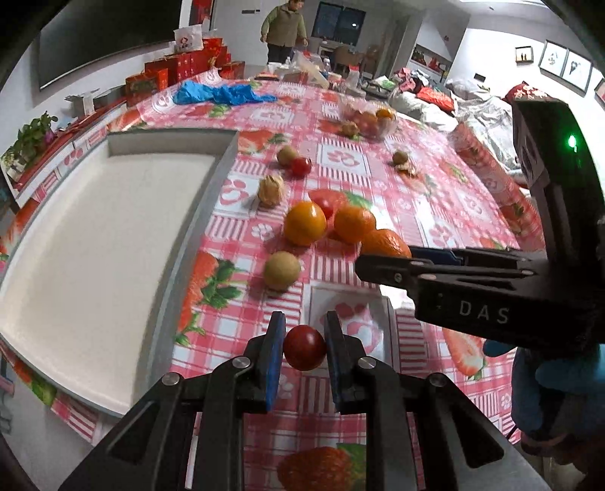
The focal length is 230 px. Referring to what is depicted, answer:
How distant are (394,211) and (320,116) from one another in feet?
0.951

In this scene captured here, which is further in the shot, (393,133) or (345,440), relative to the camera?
(393,133)

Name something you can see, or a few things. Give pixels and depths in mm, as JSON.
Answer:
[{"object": "cherry tomato", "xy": [304, 347], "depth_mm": 106}, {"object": "bench", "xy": [435, 211], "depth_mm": 280}]

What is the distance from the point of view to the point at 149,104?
0.295 metres

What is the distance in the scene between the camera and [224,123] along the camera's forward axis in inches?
12.73

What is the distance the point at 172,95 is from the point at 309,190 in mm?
417

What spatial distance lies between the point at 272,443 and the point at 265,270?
114mm

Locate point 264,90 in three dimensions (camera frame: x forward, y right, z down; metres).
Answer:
(0.487, -0.106, -0.440)

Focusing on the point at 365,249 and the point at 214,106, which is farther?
the point at 214,106

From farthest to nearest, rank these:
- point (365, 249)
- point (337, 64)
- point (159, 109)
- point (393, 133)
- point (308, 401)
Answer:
point (337, 64) > point (393, 133) > point (159, 109) > point (365, 249) > point (308, 401)

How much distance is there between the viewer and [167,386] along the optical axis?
61 mm

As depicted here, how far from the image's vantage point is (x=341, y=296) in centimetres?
17.7

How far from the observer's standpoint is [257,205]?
218mm

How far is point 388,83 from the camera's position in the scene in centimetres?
180.7

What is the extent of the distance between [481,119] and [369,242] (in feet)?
7.782

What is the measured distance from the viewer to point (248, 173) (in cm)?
24.8

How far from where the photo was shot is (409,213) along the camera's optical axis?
0.263 meters

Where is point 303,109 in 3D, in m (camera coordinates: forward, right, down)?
(0.422, -0.003, -0.315)
